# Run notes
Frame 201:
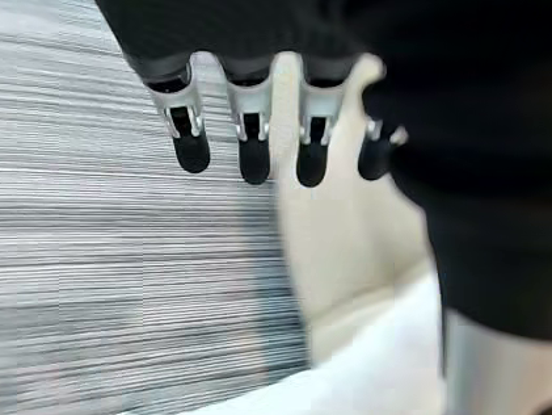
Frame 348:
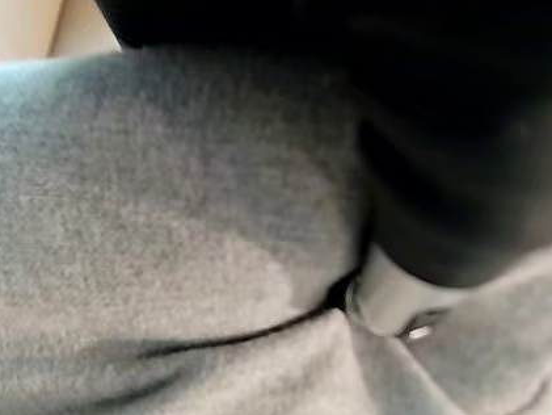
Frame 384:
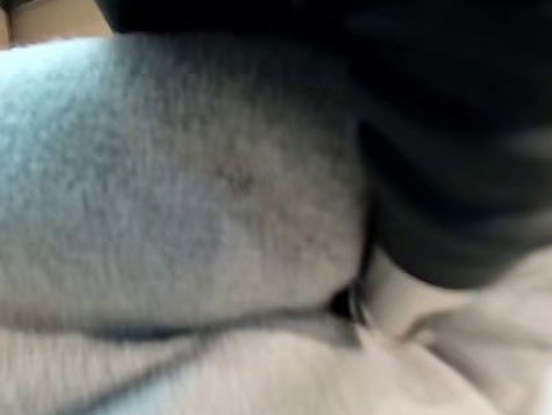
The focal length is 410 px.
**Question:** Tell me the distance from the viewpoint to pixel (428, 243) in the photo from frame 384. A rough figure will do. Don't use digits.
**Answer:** Seven centimetres.

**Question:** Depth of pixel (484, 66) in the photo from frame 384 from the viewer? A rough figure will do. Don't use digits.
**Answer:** Five centimetres.

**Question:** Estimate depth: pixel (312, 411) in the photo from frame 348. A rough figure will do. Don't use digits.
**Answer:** Eight centimetres.

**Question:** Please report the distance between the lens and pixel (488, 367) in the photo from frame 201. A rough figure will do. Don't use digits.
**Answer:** Six centimetres.

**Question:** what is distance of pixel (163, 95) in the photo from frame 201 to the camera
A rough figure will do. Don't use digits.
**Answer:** Fifteen centimetres.

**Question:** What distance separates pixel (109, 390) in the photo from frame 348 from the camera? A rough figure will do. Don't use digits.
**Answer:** Eight centimetres.

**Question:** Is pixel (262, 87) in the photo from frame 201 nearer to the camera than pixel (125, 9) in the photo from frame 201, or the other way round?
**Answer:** Pixel (125, 9) in the photo from frame 201.

